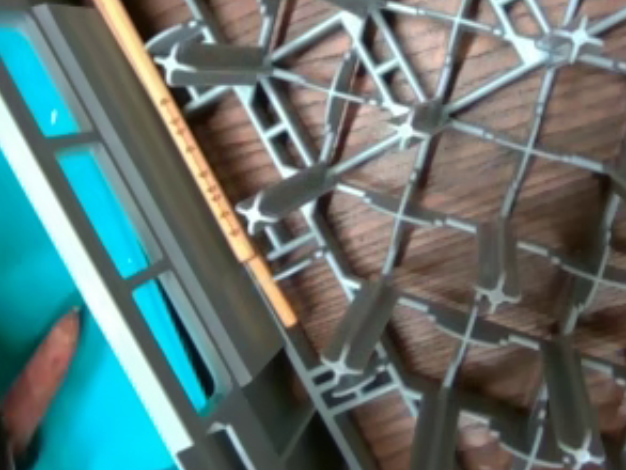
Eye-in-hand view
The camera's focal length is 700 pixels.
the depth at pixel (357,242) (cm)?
29.7
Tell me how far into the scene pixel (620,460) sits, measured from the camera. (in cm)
27.1
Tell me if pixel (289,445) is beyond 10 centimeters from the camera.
Yes.
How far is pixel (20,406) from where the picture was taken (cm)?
33.9
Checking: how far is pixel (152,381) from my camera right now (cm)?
22.2
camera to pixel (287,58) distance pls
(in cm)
28.5
